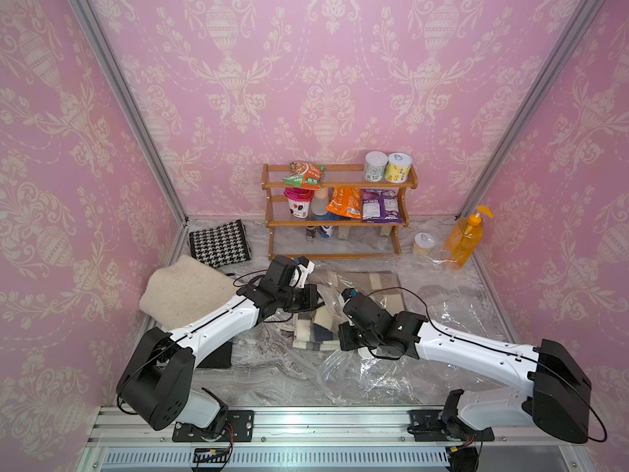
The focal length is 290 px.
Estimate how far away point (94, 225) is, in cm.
76.4
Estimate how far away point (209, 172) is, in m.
1.087
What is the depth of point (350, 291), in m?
0.746
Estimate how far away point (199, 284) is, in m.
0.964
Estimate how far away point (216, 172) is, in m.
1.085
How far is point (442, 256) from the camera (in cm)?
107.3
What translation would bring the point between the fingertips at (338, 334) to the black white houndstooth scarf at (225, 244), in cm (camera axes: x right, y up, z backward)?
-39.3, 25.1, -27.4
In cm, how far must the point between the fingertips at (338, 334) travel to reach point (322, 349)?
9.3
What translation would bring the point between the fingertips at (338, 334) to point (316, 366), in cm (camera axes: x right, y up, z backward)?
-6.4, -5.0, 9.1
